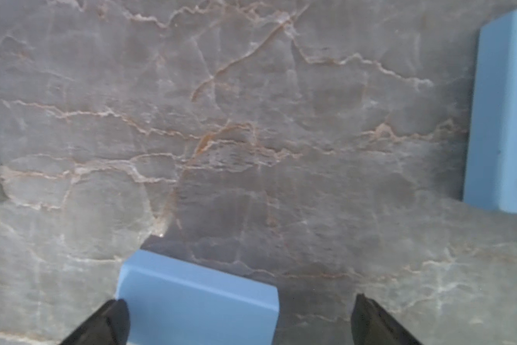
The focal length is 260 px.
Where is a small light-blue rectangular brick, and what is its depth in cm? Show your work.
Location: (203, 314)
Opposite edges: (116, 290), (273, 335)
Size in pixels = √((273 − 116)² + (335 − 290)²) = 163 px
Real size ≈ 6.0 cm
Distance = focal length × real size ÷ size in pixels = 260 × 6.0 ÷ 163 = 9.6 cm
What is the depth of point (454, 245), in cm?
10.1
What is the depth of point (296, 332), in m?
0.11
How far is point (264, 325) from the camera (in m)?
0.09
